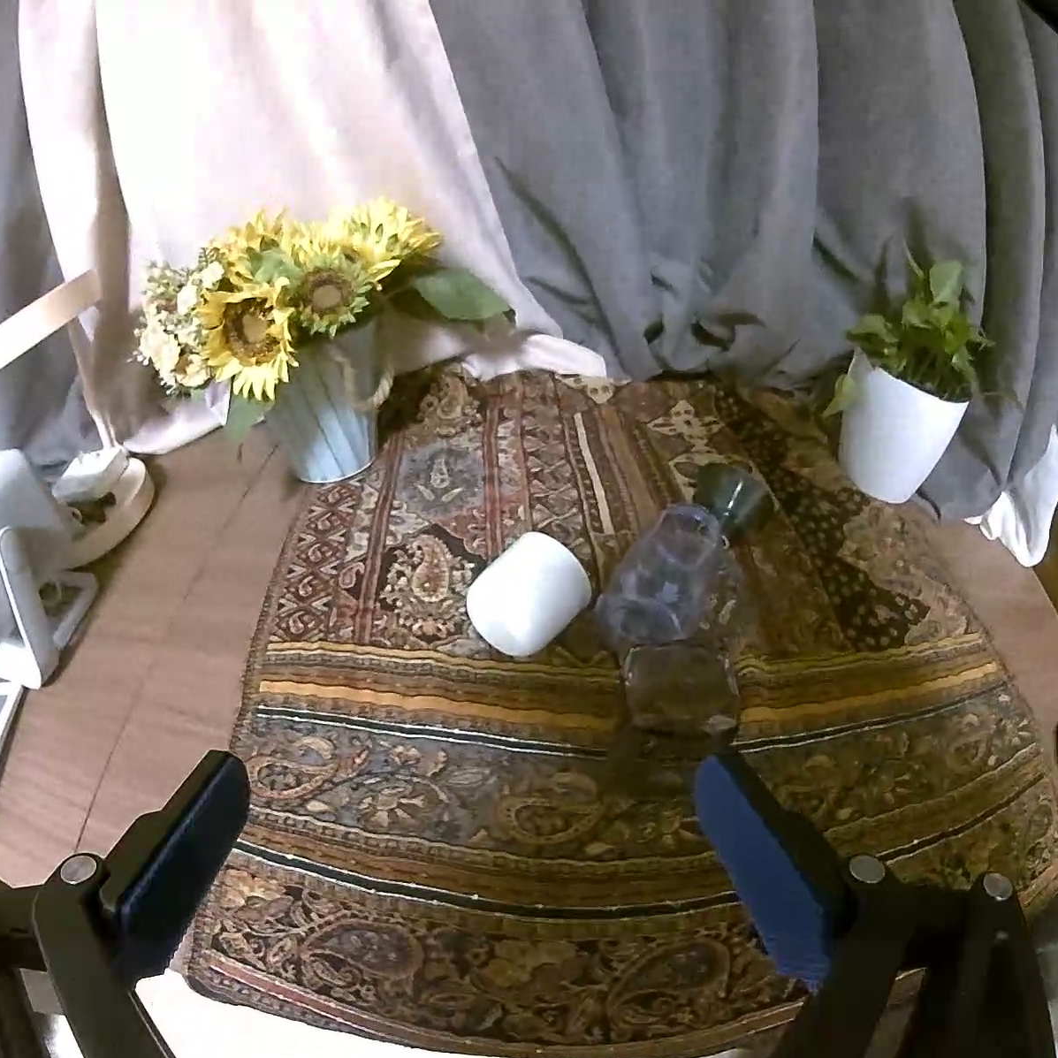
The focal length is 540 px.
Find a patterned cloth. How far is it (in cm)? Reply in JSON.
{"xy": [466, 863], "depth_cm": 28.6}
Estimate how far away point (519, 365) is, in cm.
62.1
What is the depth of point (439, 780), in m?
0.323
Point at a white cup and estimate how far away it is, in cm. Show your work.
Location: (534, 588)
Edge pixels: (484, 639), (571, 552)
Size in pixels = sqrt((571 - 484)**2 + (639 - 552)**2) = 123 px
True size ~ 8.2 cm
Distance = focal length * true size / size in pixels = 540 * 8.2 / 123 = 36.0 cm
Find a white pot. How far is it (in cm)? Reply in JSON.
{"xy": [898, 429], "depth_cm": 39.9}
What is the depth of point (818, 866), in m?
0.065
